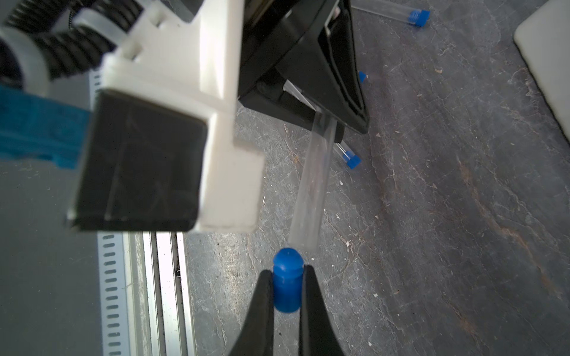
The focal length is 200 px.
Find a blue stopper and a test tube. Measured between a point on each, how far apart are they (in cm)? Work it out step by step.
Blue stopper: at (288, 262), depth ≈ 8.6 cm
Test tube: at (402, 12), depth ≈ 27.3 cm
Offset across the image ≈ 29.2 cm
Depth offset = 27.3 - 8.6 = 18.7 cm
Straight-line distance = √(offset across the image² + depth offset²) = √(29.2² + 18.7²) = 34.7 cm
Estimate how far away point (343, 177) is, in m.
0.261
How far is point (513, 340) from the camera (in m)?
0.227
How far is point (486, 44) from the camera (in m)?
0.260
